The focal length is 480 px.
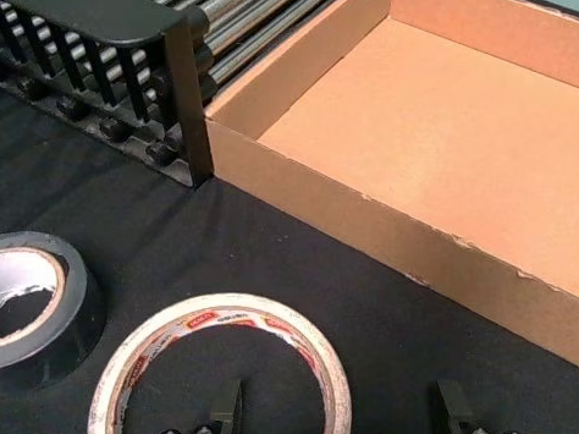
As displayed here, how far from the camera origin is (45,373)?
0.178 metres

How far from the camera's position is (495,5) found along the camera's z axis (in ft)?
1.011

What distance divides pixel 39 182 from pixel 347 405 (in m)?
0.190

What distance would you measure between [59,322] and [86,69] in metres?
0.175

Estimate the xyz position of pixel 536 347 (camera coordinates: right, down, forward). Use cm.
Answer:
(10.4, 5.5, 19.1)

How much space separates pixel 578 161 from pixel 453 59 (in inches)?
4.35

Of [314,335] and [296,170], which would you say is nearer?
[314,335]

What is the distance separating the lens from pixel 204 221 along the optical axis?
0.776ft

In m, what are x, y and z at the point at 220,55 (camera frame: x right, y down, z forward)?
(-0.033, -0.079, 0.244)

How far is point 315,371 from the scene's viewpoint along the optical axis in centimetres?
18.5

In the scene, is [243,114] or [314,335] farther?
[243,114]

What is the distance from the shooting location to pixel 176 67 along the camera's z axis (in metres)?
0.196

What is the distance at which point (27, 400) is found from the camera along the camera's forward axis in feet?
0.595

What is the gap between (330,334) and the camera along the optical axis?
0.647 ft

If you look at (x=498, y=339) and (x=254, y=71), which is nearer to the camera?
(x=498, y=339)

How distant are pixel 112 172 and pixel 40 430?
130 millimetres

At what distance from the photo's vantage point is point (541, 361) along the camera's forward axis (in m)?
0.187

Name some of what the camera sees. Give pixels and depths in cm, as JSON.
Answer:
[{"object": "white tape", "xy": [174, 330], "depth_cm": 19.5}, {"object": "grey silver tape", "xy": [14, 306], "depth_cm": 20.7}]
